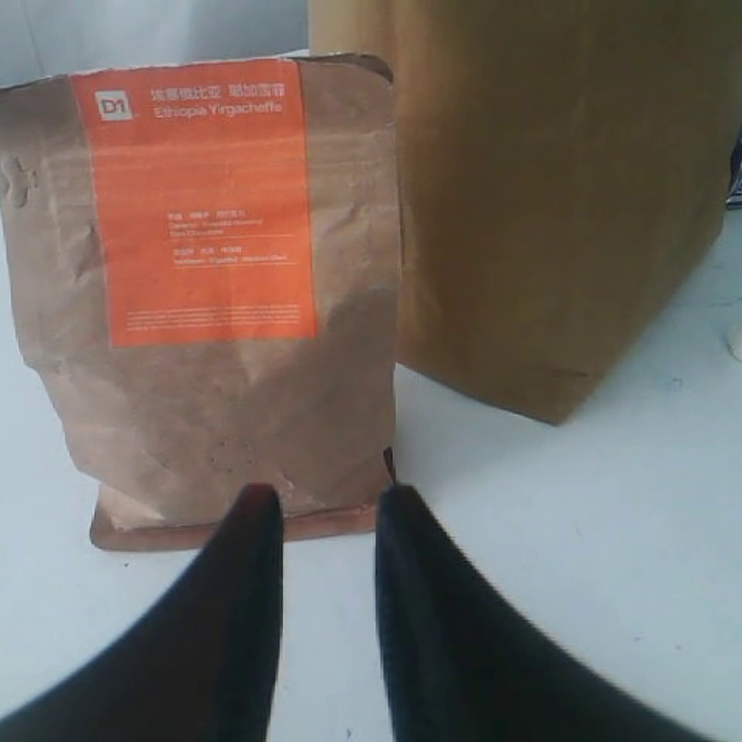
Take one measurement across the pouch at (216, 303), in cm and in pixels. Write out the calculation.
Real size ≈ 12.1 cm
Edge pixels: (15, 318), (397, 291)
Size in pixels = √((397 − 15)² + (318 − 291)²) = 383 px
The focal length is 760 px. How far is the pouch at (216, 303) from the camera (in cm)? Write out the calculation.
Distance from the camera = focal length × real size / size in pixels = 760 × 12.1 / 383 = 24.0 cm
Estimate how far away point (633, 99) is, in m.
0.28
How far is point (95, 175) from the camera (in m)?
0.23
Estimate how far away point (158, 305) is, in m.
0.24
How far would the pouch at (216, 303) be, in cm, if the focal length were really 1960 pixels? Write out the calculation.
Distance from the camera = focal length × real size / size in pixels = 1960 × 12.1 / 383 = 61.9 cm
